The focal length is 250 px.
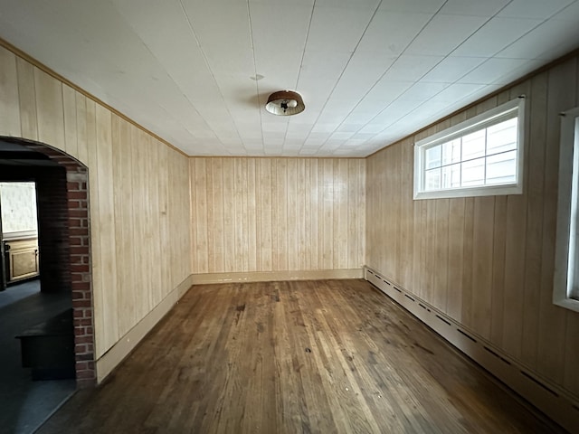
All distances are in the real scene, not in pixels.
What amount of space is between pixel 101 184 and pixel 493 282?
3.45 m

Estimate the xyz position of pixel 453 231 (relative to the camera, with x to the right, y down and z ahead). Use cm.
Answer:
(170, 15, 257)

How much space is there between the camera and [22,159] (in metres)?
3.35

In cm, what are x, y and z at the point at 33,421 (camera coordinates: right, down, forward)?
(-173, 139, 168)

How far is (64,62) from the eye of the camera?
1.54 meters

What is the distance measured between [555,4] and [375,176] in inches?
131

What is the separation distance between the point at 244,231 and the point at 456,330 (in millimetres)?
3472

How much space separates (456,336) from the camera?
2496 millimetres

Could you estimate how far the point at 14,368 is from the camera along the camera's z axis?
222 cm

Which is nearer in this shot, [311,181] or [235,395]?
[235,395]

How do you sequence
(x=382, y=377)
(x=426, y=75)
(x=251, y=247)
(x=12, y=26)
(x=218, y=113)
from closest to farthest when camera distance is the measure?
(x=12, y=26) < (x=426, y=75) < (x=382, y=377) < (x=218, y=113) < (x=251, y=247)

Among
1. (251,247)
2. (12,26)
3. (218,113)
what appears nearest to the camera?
(12,26)

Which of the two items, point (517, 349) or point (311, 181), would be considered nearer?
point (517, 349)

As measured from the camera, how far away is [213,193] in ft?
15.2

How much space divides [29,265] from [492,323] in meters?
7.55

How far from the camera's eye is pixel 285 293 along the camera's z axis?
4.14 m

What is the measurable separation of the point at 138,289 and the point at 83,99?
6.19ft

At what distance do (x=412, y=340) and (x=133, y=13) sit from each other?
134 inches

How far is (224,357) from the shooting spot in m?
2.39

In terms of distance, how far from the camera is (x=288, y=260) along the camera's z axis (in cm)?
482

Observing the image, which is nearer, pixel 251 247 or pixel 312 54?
pixel 312 54

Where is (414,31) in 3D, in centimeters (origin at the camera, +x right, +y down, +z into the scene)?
(66, -98, 131)

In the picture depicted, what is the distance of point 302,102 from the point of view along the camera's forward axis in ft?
6.86
